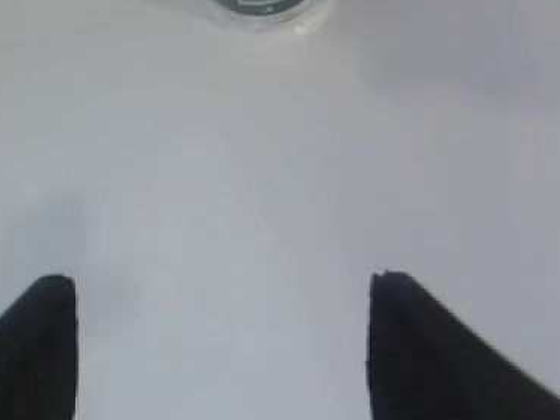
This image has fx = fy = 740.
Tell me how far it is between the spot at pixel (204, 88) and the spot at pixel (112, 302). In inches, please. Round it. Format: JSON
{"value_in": 4}
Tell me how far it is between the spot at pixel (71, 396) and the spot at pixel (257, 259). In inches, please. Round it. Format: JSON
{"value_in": 9}
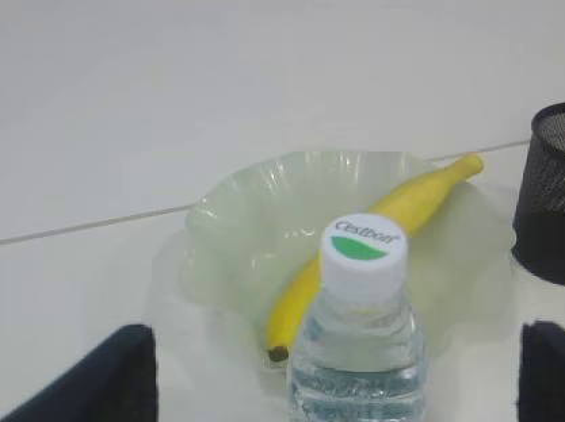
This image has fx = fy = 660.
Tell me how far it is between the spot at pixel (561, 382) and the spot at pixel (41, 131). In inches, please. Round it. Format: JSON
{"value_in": 25}
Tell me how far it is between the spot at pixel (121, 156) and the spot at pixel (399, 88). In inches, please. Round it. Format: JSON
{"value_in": 12}
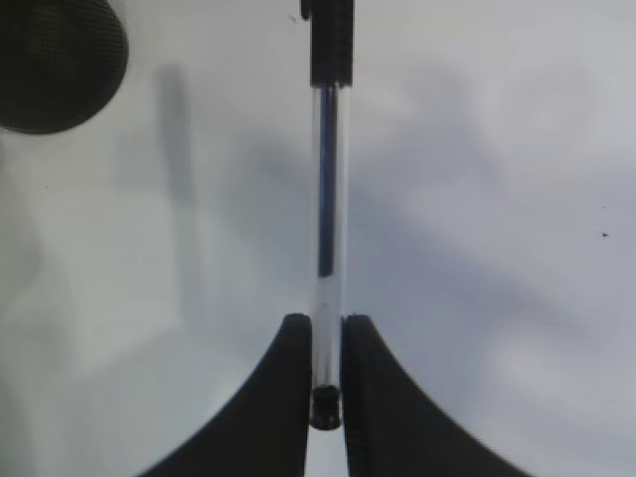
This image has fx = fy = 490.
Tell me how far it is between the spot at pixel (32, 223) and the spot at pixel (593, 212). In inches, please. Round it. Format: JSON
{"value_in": 10}
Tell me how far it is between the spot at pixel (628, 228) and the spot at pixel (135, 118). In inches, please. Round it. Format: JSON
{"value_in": 9}
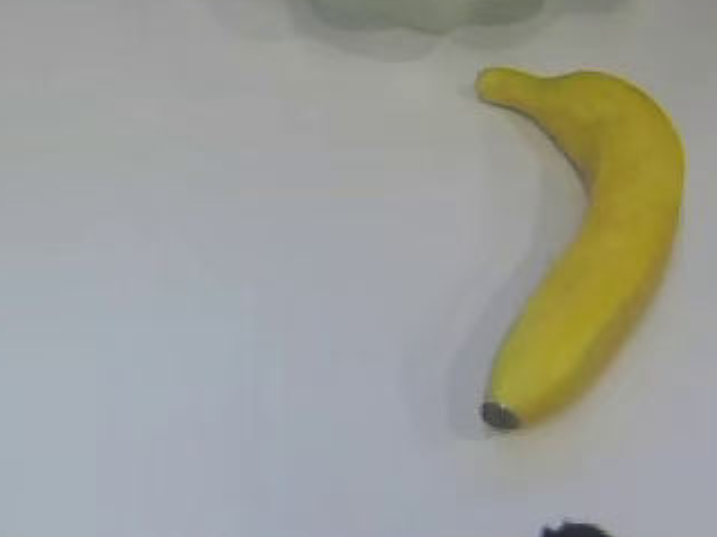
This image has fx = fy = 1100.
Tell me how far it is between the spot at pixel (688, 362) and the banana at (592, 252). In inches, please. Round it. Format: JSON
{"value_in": 2}
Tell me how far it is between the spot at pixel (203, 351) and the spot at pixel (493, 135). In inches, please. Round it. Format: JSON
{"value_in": 7}
